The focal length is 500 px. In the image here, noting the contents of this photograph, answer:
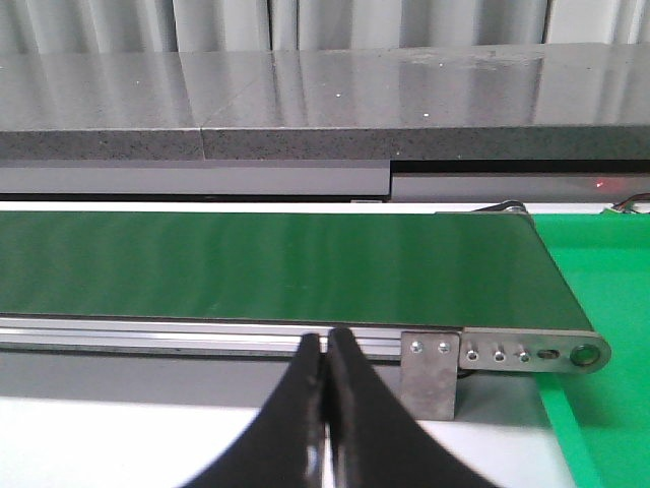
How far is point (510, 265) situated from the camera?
347 mm

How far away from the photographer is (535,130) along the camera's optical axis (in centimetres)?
54.2

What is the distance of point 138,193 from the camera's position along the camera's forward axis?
0.643 metres

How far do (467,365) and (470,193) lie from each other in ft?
1.138

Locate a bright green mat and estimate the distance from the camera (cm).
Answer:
(598,275), 45.2 cm

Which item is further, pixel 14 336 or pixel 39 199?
pixel 39 199

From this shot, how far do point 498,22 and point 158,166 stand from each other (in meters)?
0.821

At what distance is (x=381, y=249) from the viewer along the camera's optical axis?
37.3cm

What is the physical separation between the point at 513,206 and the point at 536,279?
0.370ft

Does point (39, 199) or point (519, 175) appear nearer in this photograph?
point (519, 175)

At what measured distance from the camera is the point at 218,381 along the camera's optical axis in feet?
1.173

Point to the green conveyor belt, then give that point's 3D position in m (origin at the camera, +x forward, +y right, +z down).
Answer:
(254, 263), at (0.361, -0.049, 0.023)

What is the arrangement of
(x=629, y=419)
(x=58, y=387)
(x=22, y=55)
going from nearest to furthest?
(x=629, y=419), (x=58, y=387), (x=22, y=55)

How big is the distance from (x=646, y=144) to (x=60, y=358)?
59.7 centimetres

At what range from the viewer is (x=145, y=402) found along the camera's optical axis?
1.125 feet

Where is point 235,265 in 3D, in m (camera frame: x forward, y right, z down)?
(0.360, -0.063, 0.024)

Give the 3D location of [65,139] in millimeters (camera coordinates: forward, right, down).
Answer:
(603, -306, -110)

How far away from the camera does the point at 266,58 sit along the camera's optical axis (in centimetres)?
100.6

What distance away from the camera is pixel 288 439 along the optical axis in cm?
7.2
